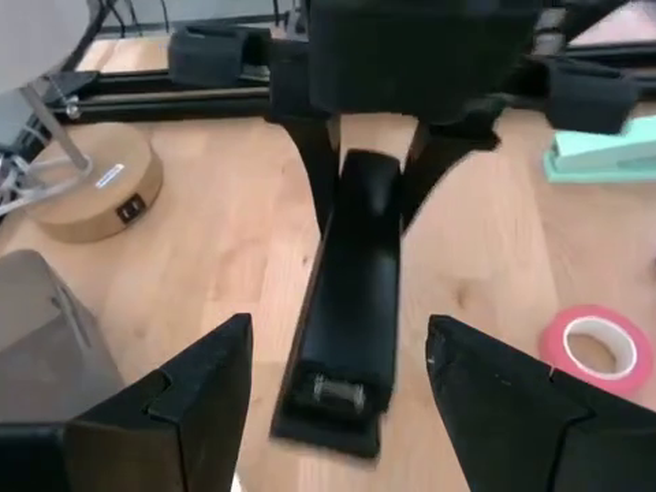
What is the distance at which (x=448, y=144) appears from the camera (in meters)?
0.18

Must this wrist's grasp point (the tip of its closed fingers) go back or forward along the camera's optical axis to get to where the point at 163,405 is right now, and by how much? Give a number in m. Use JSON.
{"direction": "back", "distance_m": 0.049}

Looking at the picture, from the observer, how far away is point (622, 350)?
12.20 inches

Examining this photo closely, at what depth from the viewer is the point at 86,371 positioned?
280 mm

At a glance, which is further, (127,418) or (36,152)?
(36,152)

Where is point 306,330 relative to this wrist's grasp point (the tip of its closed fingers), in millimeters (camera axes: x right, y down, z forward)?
(-9, 7, 32)

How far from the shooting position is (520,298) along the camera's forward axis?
35.2 cm

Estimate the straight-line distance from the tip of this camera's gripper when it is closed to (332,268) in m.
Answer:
0.05

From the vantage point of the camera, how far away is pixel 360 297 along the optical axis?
0.15 m

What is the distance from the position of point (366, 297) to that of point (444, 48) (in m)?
0.08

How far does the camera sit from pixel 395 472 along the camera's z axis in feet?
0.95

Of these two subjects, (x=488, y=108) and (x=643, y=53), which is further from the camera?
(x=643, y=53)

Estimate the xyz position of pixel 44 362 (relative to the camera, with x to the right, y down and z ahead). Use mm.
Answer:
(-237, 98, 349)

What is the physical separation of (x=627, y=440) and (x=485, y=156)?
41.7 cm

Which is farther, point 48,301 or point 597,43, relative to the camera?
point 597,43

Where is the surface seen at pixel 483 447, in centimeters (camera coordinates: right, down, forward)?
(2.8, 3.7, 8.1)

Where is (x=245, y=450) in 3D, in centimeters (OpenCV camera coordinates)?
(-5.8, 14.3, 30.4)

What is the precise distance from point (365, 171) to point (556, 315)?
7.77 inches

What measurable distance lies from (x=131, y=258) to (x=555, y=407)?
40.5cm

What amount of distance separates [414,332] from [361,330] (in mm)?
211

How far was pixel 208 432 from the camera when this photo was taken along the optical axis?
6.9cm

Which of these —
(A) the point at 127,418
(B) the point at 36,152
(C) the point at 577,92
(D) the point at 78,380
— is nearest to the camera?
(A) the point at 127,418

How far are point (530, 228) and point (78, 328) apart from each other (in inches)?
14.37

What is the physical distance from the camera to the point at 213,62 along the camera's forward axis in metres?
0.17

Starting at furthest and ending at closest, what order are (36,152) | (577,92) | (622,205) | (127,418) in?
(36,152)
(622,205)
(577,92)
(127,418)

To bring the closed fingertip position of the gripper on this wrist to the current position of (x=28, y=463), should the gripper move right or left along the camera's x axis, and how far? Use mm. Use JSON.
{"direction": "left", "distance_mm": 26}

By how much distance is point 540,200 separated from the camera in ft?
1.32
